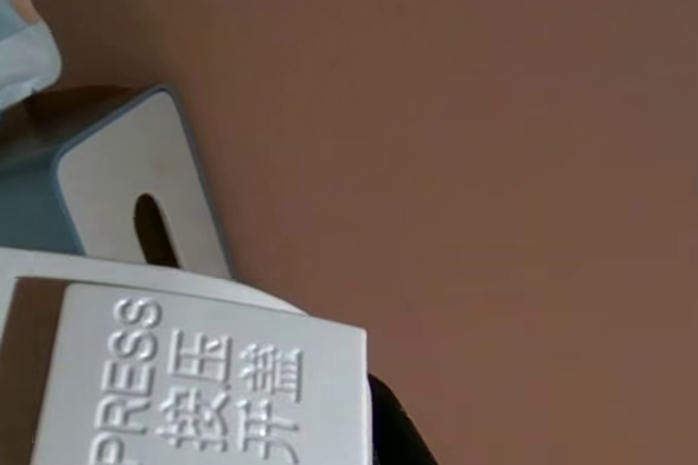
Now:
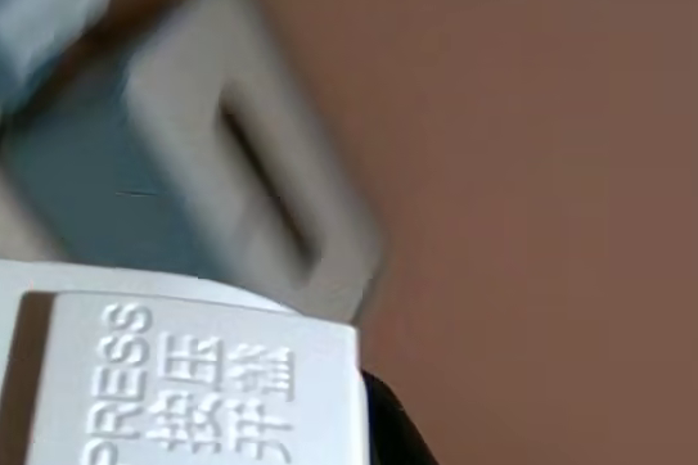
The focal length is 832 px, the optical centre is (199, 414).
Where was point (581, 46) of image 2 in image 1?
[464, 209]
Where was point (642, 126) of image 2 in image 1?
[506, 286]
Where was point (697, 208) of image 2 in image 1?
[544, 364]
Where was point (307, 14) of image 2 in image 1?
[233, 130]
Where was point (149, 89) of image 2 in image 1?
[77, 171]
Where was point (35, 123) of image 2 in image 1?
out of view
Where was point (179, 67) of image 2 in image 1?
[108, 156]
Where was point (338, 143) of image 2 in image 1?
[244, 248]
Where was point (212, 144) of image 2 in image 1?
[128, 231]
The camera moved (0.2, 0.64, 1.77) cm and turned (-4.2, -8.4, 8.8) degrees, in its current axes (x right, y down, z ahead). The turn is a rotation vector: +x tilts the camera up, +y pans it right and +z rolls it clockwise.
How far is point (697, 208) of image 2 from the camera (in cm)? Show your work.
Same point in image 1: (544, 364)
Lens distortion: small
Corrected for the turn = (544, 364) rotated by (4.2, 8.4, -8.8) degrees = (683, 230)
Parallax in y = 230 - 208 = 22 px
Pixels from centre = 230 - 414 = -184 px
Depth = (focal length · move down - pixels from centre · move ahead) / parallax = (832 · 0.64 - (-184) · 1.77) / 22 = (532.48 - (-325.68)) / 22 = 858.16 / 22 = 39.0 cm
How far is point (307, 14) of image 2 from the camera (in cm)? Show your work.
Same point in image 1: (233, 130)
Lens distortion: small
Corrected for the turn = (233, 130) rotated by (4.2, 8.4, -8.8) degrees = (308, 44)
Parallax in y = 44 - 14 = 30 px
Pixels from centre = 44 - 414 = -370 px
Depth = (focal length · move down - pixels from centre · move ahead) / parallax = (832 · 0.64 - (-370) · 1.77) / 30 = (532.48 - (-654.9)) / 30 = 1187.38 / 30 = 39.6 cm
